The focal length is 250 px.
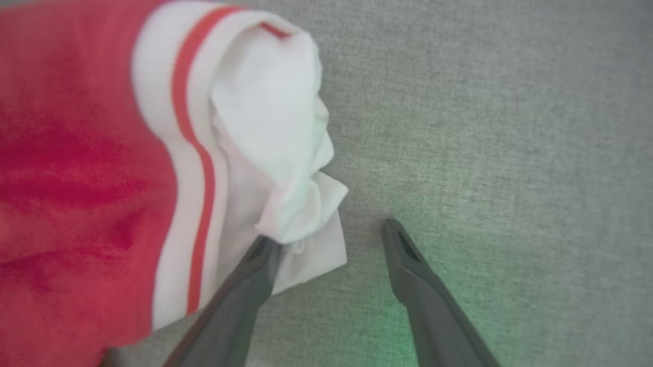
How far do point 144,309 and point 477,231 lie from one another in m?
0.120

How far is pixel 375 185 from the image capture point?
10.0cm

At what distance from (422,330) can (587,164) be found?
0.101 metres

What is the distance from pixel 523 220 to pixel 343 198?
0.072 meters

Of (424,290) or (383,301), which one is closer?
(424,290)

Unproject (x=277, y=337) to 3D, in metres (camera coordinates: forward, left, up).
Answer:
(0.097, 0.019, -0.060)

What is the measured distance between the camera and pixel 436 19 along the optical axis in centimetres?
10.8

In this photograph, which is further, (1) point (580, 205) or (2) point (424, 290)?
(1) point (580, 205)

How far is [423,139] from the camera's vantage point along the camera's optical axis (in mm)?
102

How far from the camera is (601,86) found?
105 millimetres

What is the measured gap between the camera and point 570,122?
0.337 feet

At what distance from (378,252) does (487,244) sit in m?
0.043

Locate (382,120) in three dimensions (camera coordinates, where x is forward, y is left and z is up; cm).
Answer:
(10.2, -2.3, 2.5)

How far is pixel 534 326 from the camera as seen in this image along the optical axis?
0.095 m

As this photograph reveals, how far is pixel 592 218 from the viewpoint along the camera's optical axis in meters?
0.099

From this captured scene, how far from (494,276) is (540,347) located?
0.034 m

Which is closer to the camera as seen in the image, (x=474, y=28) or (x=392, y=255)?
(x=392, y=255)

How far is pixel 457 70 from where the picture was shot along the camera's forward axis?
10.5 cm

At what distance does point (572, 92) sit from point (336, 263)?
12.5 centimetres

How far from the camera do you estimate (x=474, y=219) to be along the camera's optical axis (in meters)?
0.099

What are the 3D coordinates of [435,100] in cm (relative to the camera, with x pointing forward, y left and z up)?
(10.3, -4.6, 3.4)
